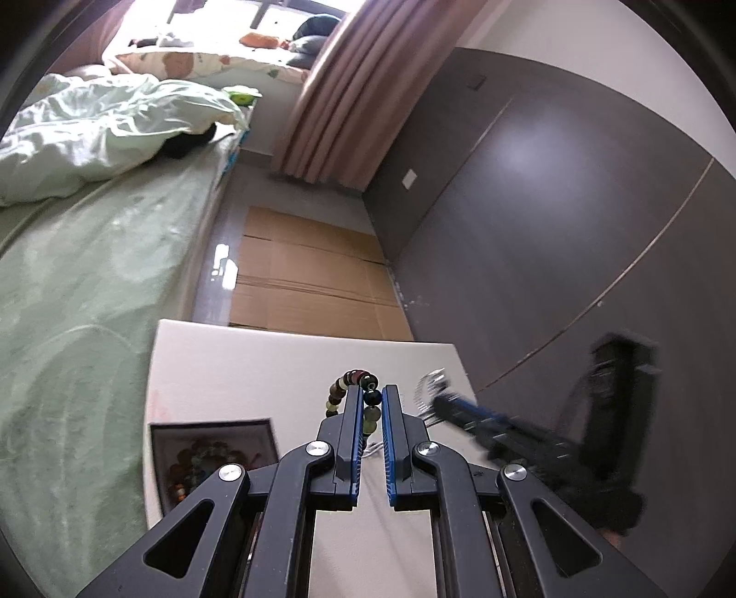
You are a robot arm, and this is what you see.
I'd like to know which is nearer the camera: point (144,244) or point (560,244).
The closer one is point (144,244).

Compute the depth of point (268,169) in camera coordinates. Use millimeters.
It's 1412 mm away.

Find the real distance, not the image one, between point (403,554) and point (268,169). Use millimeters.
About 1752 mm apart.

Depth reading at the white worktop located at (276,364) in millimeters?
Maybe 301 mm.

